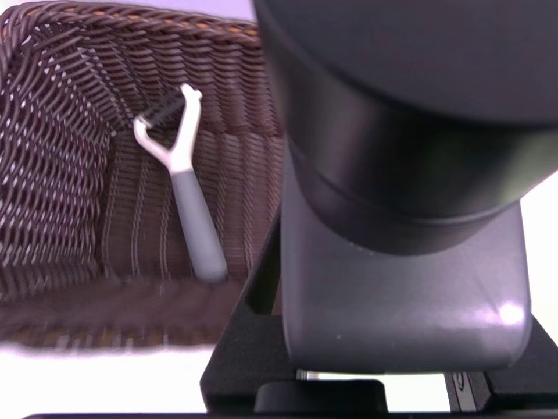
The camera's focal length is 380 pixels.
Question: The grey handle @ (199,230) width?
1) 22 mm 2) 10 mm
Answer: 1

Question: how long is the grey handle @ (199,230)
1) 295 mm 2) 158 mm 3) 85 mm
Answer: 3

